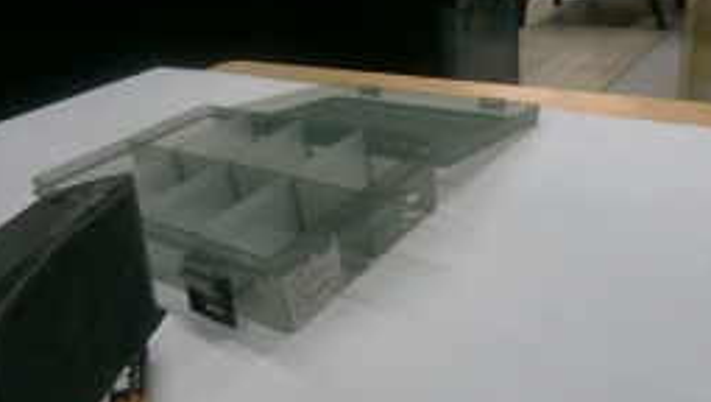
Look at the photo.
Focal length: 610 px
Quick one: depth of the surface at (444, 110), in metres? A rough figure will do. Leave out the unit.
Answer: 0.47
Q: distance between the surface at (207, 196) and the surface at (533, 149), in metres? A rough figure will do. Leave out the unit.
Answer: 0.21
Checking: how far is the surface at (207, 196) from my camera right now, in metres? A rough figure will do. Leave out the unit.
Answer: 0.33
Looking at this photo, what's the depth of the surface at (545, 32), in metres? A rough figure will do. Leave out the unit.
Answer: 3.38
